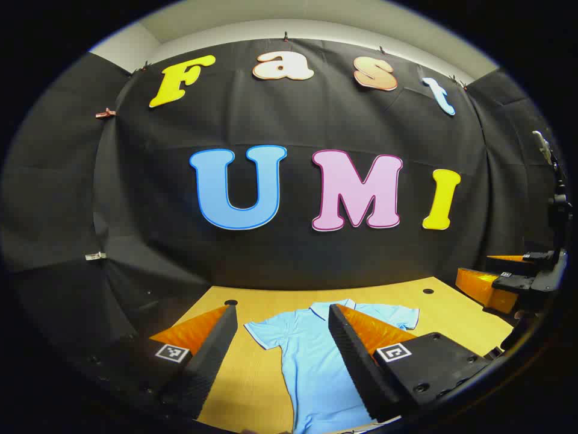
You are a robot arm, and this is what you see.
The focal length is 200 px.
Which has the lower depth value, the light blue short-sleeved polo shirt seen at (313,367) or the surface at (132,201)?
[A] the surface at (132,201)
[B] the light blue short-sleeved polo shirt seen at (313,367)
B
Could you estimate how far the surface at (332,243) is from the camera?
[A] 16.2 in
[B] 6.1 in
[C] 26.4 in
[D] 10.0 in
C
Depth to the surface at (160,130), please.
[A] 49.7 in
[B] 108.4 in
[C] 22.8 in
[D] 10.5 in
C
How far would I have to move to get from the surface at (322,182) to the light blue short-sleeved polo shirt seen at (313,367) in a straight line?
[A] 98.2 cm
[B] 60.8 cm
B
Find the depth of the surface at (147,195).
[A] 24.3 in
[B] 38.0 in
A
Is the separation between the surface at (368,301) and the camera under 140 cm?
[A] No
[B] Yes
B
